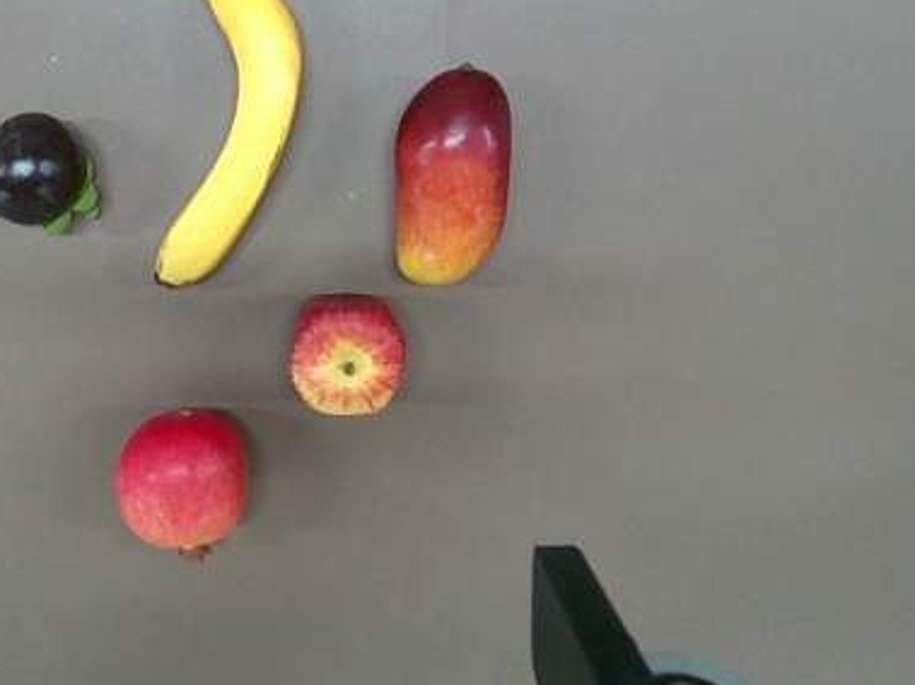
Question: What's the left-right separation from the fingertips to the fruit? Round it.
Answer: Left: 7 centimeters

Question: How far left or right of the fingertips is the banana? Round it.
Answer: Left: 4 centimeters

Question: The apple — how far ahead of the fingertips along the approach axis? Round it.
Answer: About 34 centimeters

